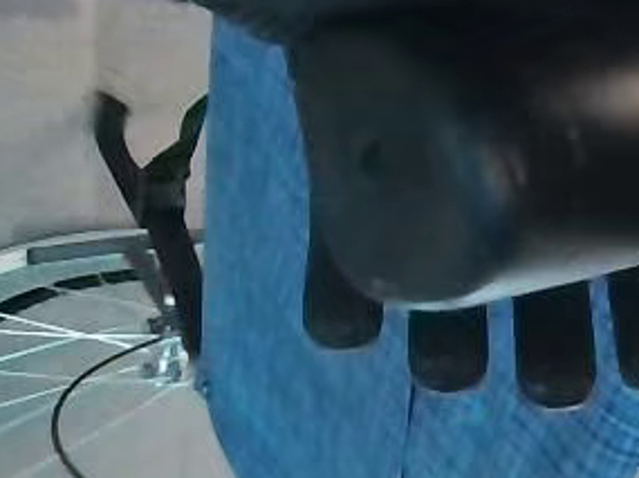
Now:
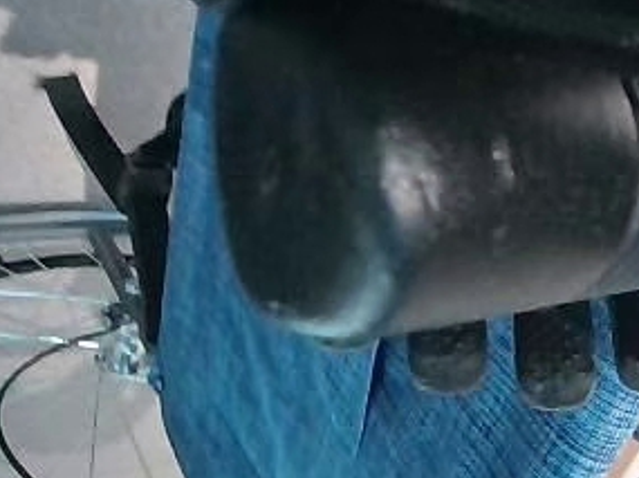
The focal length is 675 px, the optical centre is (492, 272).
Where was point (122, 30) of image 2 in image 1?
[153, 51]
